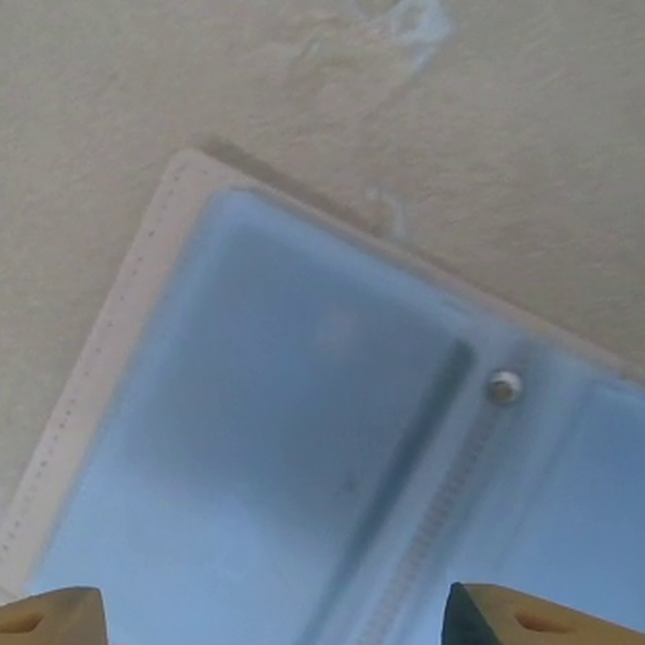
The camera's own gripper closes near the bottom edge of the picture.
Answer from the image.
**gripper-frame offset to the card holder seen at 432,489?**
Right: 31 mm, then down: 23 mm, then forward: 58 mm

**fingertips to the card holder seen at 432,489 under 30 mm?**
Nope

